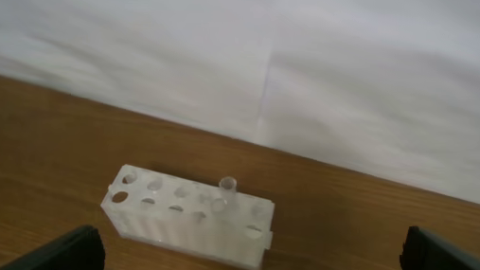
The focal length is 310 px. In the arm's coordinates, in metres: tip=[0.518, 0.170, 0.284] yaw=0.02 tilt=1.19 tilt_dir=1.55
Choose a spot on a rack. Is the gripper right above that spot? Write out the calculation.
Rack: at (163, 217)
Where the gripper would land: below the image
Error right in the image: about -0.076 m
Error up in the image: about 0.113 m
Image right, in the arm's axes = (cos(yaw), sin(yaw)) = (cos(0.02), sin(0.02)) = (1.000, 0.020)
Image up, in the arm's axes = (-sin(yaw), cos(yaw)) = (-0.020, 1.000)
Move = error right * image right + error up * image up = -0.076 * (1.000, 0.020) + 0.113 * (-0.020, 1.000) = (-0.078, 0.111) m
Goal = tip + move = (0.518, 0.170) + (-0.078, 0.111) = (0.440, 0.281) m
Distance to move = sqrt((-0.078)^2 + 0.111^2) = 0.136 m
Lined up (within 0.02 m)? 0.136 >= 0.02, so no
